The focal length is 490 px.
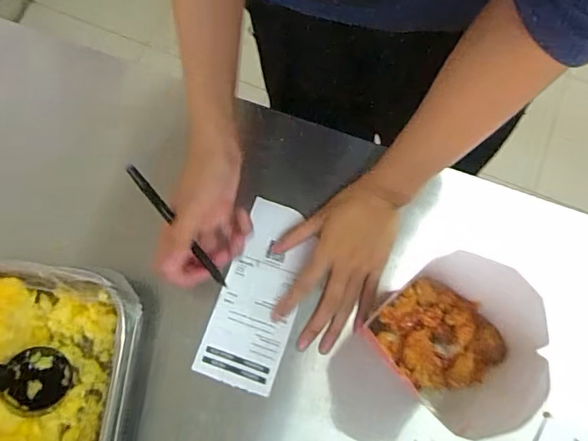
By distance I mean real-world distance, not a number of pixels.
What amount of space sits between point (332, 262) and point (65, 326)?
0.258m

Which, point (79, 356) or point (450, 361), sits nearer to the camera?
point (450, 361)

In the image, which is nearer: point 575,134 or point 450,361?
point 450,361

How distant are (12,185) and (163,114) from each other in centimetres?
53.2

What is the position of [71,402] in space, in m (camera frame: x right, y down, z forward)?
(-0.203, 0.166, 0.456)

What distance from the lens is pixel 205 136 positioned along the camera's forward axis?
405 mm

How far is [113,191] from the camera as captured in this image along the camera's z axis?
5.359 ft

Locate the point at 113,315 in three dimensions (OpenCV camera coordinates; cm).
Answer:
(-16.8, 8.8, 46.2)

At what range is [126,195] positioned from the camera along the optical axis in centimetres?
167.2

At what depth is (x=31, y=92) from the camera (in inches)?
55.11

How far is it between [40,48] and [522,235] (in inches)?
55.26

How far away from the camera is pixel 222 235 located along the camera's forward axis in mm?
462

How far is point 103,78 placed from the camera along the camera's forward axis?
161.7 cm

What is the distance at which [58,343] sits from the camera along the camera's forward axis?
0.472 m

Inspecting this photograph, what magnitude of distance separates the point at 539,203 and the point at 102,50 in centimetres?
147.5

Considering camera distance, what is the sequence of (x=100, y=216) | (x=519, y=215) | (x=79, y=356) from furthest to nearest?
1. (x=100, y=216)
2. (x=519, y=215)
3. (x=79, y=356)

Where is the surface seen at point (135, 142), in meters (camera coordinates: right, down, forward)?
(-0.538, -0.266, 1.664)

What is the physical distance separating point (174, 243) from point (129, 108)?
4.513 ft

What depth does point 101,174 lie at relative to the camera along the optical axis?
1589mm

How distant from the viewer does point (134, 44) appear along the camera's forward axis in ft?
5.335

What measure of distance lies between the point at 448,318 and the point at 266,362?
17.7 centimetres

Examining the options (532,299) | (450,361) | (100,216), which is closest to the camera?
(532,299)
